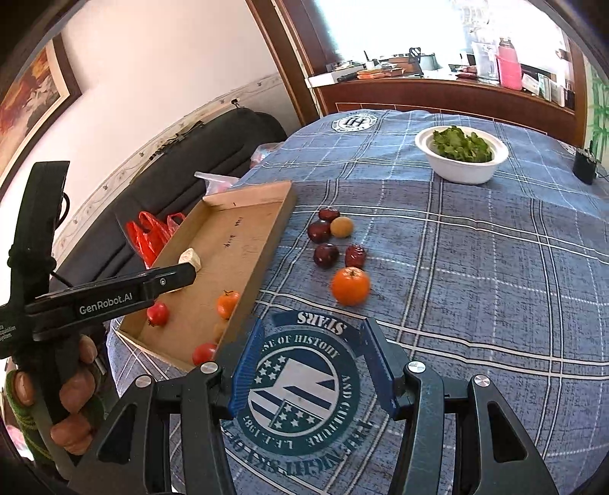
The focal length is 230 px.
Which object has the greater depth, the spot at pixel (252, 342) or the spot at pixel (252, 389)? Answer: The spot at pixel (252, 389).
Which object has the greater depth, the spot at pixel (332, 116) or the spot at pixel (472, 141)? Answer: The spot at pixel (332, 116).
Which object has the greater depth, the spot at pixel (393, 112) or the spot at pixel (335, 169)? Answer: The spot at pixel (393, 112).
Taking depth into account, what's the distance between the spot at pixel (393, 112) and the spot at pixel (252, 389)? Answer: 68.0 centimeters.
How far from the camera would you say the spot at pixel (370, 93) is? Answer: 76.0 centimeters.
